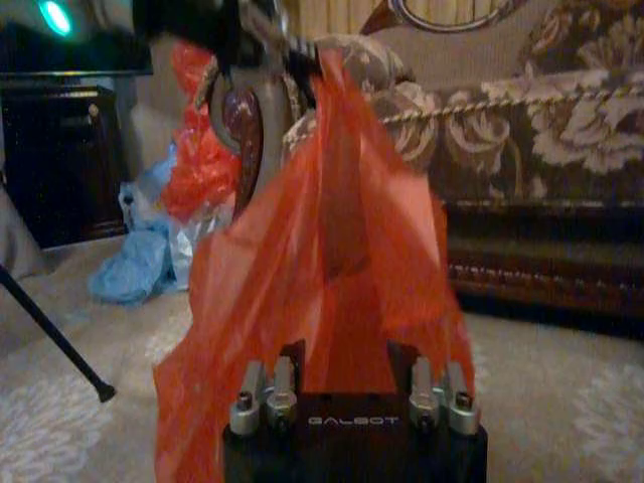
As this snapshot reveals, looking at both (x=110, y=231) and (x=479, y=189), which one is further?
(x=110, y=231)

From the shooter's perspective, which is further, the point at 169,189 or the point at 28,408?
the point at 169,189

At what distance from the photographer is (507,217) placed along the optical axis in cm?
81.5

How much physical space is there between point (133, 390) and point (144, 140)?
186.9 cm

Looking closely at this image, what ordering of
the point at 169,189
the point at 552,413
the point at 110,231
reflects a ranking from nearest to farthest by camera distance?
the point at 552,413, the point at 169,189, the point at 110,231

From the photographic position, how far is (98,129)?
1.911m

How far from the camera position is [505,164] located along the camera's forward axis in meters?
0.710

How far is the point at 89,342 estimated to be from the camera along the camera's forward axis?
95.8 cm

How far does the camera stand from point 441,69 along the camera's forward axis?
4.977 ft

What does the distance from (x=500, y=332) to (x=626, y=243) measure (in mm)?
301

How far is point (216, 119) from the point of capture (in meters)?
1.115

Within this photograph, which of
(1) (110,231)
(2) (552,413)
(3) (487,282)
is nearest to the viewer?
(2) (552,413)

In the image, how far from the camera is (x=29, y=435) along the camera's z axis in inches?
26.76

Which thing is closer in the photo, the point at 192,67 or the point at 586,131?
the point at 586,131

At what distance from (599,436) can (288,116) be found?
37.51 inches

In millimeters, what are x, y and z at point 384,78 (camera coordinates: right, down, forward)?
(197, -420, 1078)

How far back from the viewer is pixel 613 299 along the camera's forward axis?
0.738 m

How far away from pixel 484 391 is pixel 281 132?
0.776 metres

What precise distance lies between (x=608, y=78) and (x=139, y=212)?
1448mm

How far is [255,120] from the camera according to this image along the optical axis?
1058 mm

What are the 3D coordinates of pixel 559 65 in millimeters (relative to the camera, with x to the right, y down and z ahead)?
(812, -473, 1120)

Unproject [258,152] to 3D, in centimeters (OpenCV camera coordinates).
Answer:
(-22.1, -23.7, 107.5)

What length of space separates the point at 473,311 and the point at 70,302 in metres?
1.383
